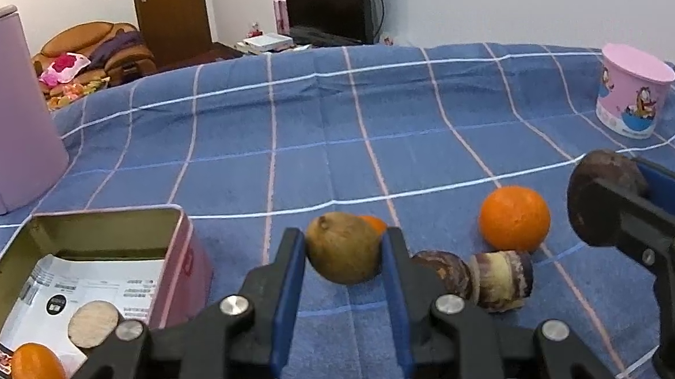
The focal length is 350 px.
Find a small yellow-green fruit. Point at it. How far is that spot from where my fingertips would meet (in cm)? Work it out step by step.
Where the fingertips would meet: at (341, 240), depth ≈ 13.1 cm
Small yellow-green fruit: at (341, 242), depth ≈ 11.6 cm
Forward = object depth - fingertip depth = 11.6 - 13.1 = -1.5 cm
Right of the fingertips ≈ 0.0 cm
Down from the fingertips ≈ -0.3 cm
Distance = √(forward² + right² + down²) = √((-1.5)² + 0.0² + (-0.3)²) = 1.5 cm
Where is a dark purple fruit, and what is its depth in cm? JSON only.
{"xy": [594, 224], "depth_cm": 10.2}
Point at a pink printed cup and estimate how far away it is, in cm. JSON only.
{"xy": [635, 81], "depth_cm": 27.3}
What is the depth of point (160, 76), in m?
0.391
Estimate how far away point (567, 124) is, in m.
0.335
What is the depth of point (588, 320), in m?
0.142
